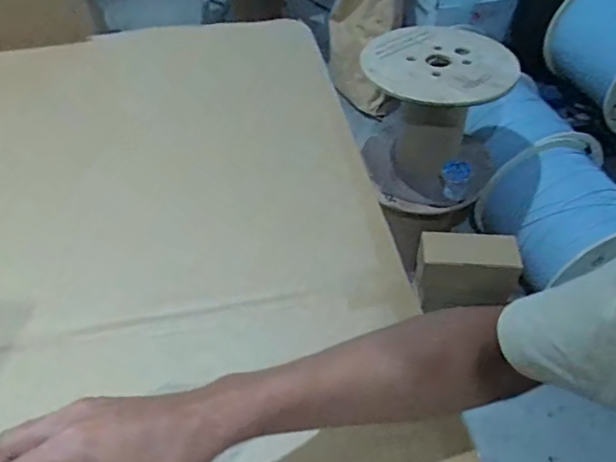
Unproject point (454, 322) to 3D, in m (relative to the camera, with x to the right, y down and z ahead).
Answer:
(0.115, 0.071, 0.405)

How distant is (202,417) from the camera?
0.320 meters

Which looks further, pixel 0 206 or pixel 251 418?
pixel 0 206

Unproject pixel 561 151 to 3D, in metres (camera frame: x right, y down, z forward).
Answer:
(0.667, -0.210, 1.362)

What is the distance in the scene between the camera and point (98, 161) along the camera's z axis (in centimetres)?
69.0

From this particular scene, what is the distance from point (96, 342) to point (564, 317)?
1.348ft

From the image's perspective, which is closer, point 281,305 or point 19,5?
point 281,305

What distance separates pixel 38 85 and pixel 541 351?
0.738 meters

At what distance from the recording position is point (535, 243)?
1.204 metres

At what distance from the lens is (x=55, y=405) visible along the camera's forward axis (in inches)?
17.54

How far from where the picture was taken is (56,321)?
0.518 metres

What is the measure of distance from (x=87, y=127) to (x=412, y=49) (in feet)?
2.603

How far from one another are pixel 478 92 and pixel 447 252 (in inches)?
13.60

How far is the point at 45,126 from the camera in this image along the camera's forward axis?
0.712 meters

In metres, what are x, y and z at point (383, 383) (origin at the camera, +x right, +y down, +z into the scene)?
(0.054, 0.109, 0.369)

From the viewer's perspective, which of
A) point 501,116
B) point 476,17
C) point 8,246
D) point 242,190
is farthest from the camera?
point 476,17

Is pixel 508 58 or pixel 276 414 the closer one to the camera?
pixel 276 414

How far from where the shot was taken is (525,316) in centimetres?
38.3

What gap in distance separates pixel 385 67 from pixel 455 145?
275 millimetres

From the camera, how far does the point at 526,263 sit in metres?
1.194

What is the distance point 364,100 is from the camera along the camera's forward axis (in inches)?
73.54

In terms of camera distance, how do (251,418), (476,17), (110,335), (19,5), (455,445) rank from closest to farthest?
(251,418) < (455,445) < (110,335) < (19,5) < (476,17)

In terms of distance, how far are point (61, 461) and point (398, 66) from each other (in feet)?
3.490
